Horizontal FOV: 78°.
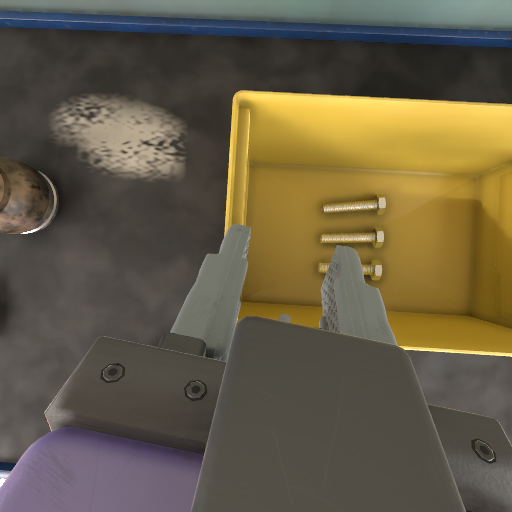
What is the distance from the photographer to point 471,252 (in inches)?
11.99

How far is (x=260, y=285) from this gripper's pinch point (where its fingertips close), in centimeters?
15.4

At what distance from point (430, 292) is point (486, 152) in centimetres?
13.1

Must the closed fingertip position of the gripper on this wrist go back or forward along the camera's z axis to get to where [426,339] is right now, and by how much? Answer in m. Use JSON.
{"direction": "forward", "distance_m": 0.044}

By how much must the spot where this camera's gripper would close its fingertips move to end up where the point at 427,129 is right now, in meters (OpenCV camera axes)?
(0.104, -0.090, 0.062)

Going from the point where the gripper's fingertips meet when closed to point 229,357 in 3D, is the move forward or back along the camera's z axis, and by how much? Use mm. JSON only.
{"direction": "back", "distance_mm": 108}

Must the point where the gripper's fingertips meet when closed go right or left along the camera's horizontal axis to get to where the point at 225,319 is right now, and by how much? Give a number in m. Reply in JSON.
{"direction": "left", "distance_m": 0.025}

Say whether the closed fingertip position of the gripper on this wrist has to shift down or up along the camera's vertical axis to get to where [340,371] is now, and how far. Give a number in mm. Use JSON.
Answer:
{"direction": "down", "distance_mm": 16}

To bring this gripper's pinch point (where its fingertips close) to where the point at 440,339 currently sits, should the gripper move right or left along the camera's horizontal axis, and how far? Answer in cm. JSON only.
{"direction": "right", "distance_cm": 10.4}

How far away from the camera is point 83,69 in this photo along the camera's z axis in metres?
0.318

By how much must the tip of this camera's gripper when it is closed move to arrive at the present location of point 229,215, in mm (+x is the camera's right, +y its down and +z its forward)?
(-32, -26, 31)

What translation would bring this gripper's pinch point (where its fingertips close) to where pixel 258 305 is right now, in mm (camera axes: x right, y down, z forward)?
(-14, 45, 134)

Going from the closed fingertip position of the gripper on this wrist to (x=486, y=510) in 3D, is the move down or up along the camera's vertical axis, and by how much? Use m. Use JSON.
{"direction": "down", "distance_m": 0.045}

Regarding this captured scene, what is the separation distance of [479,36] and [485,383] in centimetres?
33.7

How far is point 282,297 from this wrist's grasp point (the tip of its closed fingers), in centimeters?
15.6

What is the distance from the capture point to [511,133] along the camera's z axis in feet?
0.713

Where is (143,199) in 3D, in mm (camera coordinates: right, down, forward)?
(-113, -57, 315)

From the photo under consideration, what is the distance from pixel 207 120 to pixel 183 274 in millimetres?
157

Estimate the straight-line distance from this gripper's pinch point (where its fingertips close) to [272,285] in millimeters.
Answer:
153

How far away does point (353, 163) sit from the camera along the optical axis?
0.296m
